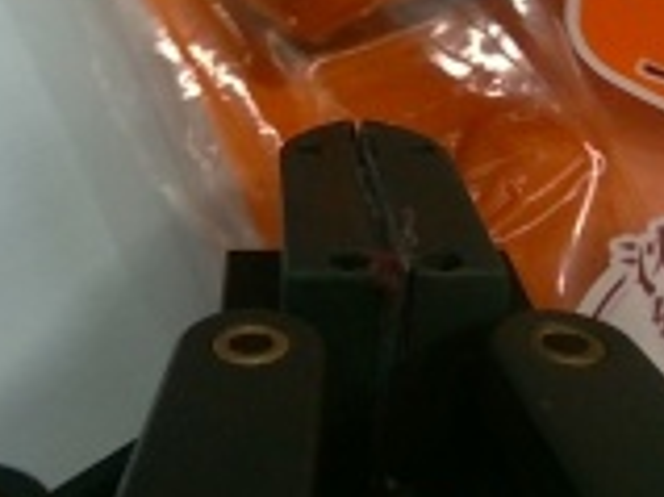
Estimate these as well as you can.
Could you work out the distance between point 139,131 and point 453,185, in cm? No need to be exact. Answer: About 4 cm.
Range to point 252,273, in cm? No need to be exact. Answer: Approximately 8 cm.
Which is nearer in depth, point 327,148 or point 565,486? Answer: Point 565,486, by the look of it.
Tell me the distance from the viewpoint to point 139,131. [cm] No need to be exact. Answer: Somewhere near 10 cm.
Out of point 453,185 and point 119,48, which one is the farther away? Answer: It would be point 119,48.
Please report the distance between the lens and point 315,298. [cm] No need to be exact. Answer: 8 cm, roughly.
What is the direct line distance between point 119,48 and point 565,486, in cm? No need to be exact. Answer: Around 8 cm, point to point.
